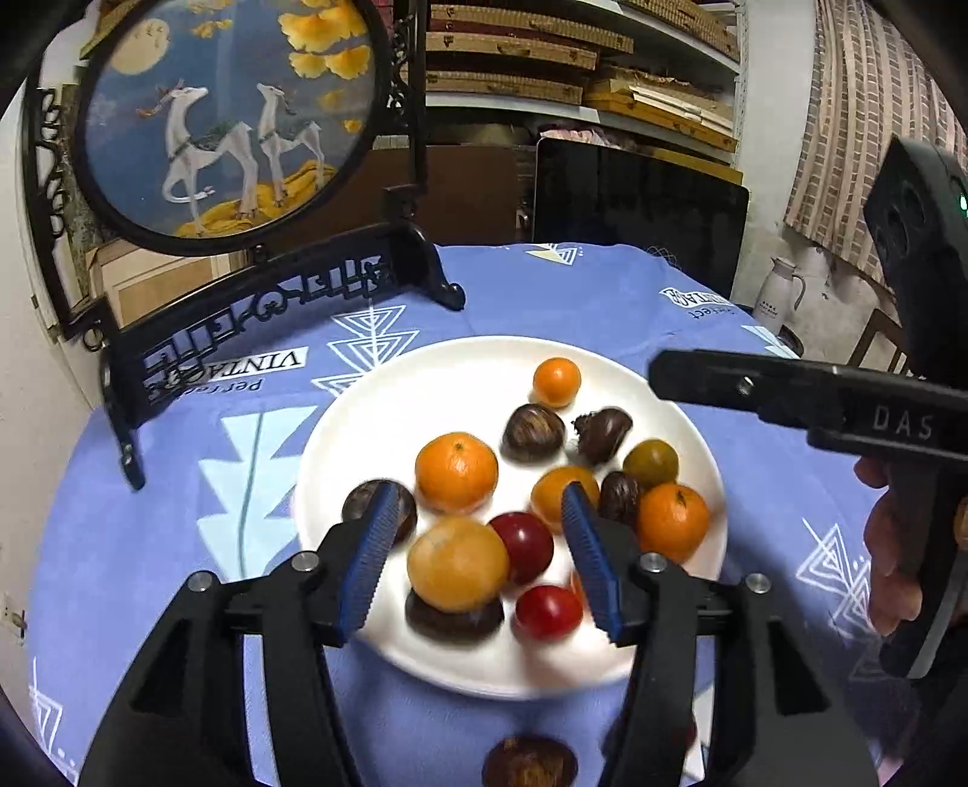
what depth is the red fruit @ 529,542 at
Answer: 16.3 cm
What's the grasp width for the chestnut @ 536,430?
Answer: 3.8 cm
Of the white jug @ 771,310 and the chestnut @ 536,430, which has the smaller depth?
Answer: the chestnut
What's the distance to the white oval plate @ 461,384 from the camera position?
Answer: 28.6 cm
